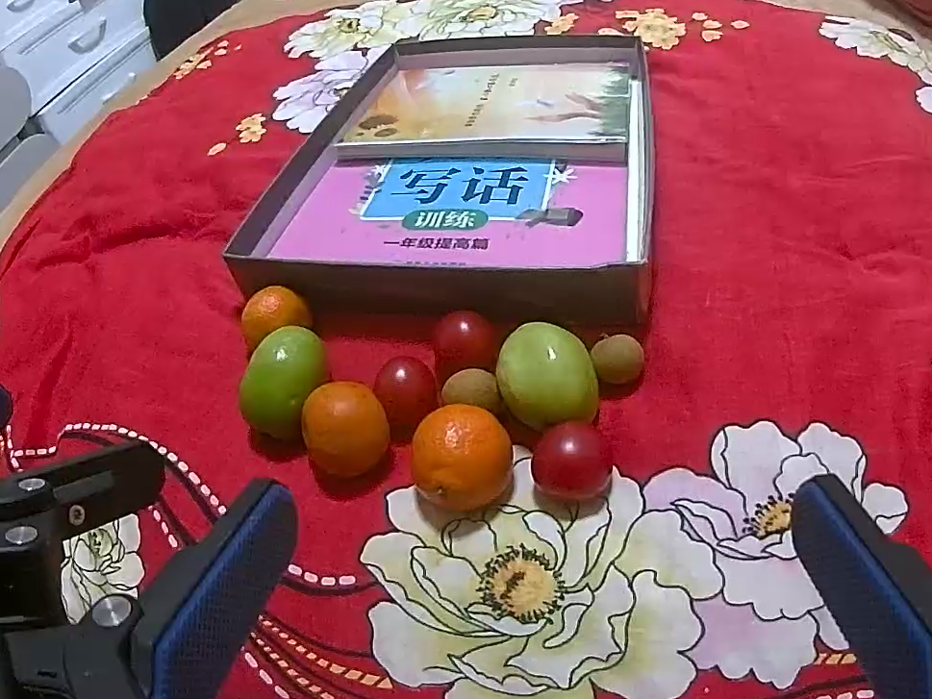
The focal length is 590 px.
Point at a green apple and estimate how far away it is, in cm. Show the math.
Pixel: (544, 374)
Edge pixels: (498, 381), (593, 367)
Span in pixels = sqrt((593 - 498)**2 + (381 - 367)**2) = 96 px
Real span ~ 4.0 cm
Distance = focal length * real span / span in pixels = 590 * 4.0 / 96 = 24.6 cm
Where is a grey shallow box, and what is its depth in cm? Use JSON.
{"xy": [614, 291], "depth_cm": 26.6}
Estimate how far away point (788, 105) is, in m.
0.404
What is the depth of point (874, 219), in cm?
31.4
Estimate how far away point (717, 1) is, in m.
0.544
